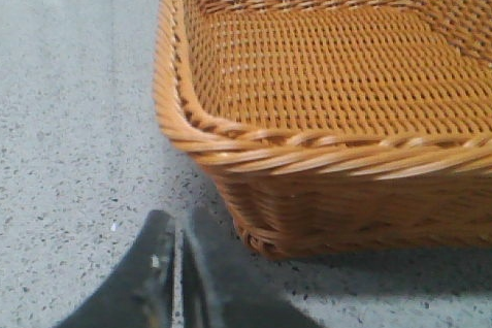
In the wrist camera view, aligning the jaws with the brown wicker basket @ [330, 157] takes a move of 45 millimeters right and 12 millimeters up.
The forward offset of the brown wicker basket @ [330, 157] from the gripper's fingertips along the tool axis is 35 millimeters.
